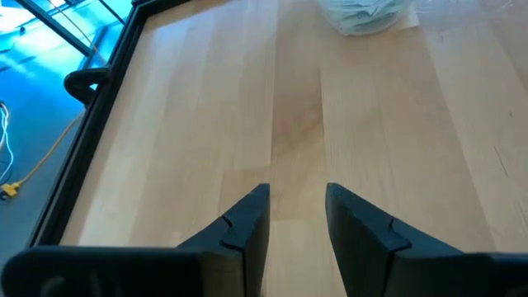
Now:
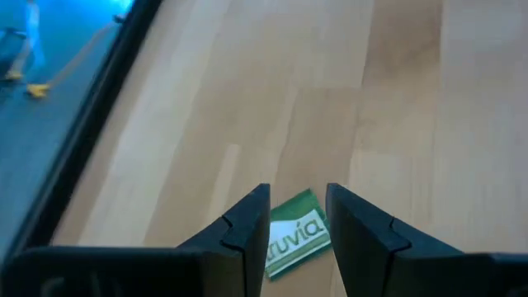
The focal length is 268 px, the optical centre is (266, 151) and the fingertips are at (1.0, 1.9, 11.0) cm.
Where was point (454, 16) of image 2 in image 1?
[330, 94]
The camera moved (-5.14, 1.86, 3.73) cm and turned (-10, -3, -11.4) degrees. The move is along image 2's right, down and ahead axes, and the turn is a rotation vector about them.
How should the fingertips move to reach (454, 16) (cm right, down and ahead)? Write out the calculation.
Match in image 1: (330, 94)
Lens distortion: small
Without the rotation = (330, 94) rotated by (10, 3, 11.4) degrees = (364, 58)
Shift in x = 364 - 454 = -90 px
Pixels from centre = 364 - 266 = 98 px
Depth = (focal length × move right - pixels from centre × move ahead) / shift = (268 × (-5.14) - 98 × 3.73) / (-90) = (-1377.52 - 365.54) / (-90) = -1743.06 / (-90) = 19.4 cm
Right of the camera ≈ 13.9 cm
Down from the camera ≈ -9.9 cm
From the fingertips = (right, down, depth) - fingertips = (13.9, -9.9, 19.4) - (1.0, 1.9, 11.0) = (12.9, -11.8, 8.4) cm
Between the fingers? no
